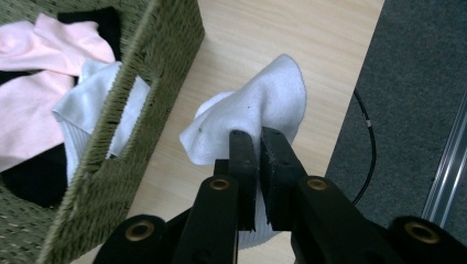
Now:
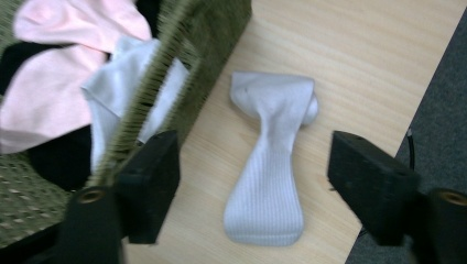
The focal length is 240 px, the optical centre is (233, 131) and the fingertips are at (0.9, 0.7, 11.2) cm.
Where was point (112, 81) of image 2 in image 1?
[80, 102]
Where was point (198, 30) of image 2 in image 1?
[152, 56]
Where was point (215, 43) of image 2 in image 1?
[171, 63]
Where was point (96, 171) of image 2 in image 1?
[71, 182]
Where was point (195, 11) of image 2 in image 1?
[148, 42]
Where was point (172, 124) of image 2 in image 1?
[138, 137]
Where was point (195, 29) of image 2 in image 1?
[149, 56]
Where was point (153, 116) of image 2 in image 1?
[121, 130]
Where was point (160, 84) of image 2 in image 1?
[123, 104]
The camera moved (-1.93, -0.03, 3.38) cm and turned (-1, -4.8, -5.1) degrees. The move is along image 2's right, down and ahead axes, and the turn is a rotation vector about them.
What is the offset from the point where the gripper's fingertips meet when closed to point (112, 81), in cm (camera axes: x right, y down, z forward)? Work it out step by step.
In image 1: (80, 102)
Lens distortion: small
Corrected for the turn = (80, 102) rotated by (1, 4.8, 5.1) degrees = (110, 87)
Disparity in y = 87 − 81 = 6 px, too small to triangulate
Depth ≈ 20.8 cm
Right of the camera = (x − centre x) × depth / focal length = (112 − 233) × 20.8 / 240 = -10.5 cm
Down from the camera = (y − centre y) × depth / focal length = (81 − 131) × 20.8 / 240 = -4.3 cm
Offset = (right, down, depth) − fingertips = (-10.5, -4.3, 20.8) − (0.9, 0.7, 11.2) = (-11.4, -5.0, 9.6) cm
Would closing now pinch that exact spot? no
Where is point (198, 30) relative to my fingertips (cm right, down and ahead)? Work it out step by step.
In image 1: (152, 56)
Lens distortion: small
Corrected for the turn = (152, 56) rotated by (1, 4.8, 5.1) degrees = (180, 47)
Disparity in x = 180 − 198 = -18 px
Pixels from centre = 180 − 233 = -53 px
Depth = (focal length × move right − pixels from centre × move ahead) / disparity = (240 × (-1.93) − (-53) × 3.38) / (-18) = (-463.2 − (-179.14)) / (-18) = -284.06 / (-18) = 15.8 cm
Right of the camera = (x − centre x) × depth / focal length = (198 − 233) × 15.8 / 240 = -2.3 cm
Down from the camera = (y − centre y) × depth / focal length = (30 − 131) × 15.8 / 240 = -6.6 cm
Offset = (right, down, depth) − fingertips = (-2.3, -6.6, 15.8) − (0.9, 0.7, 11.2) = (-3.2, -7.3, 4.6) cm
Would closing now pinch that exact spot? no
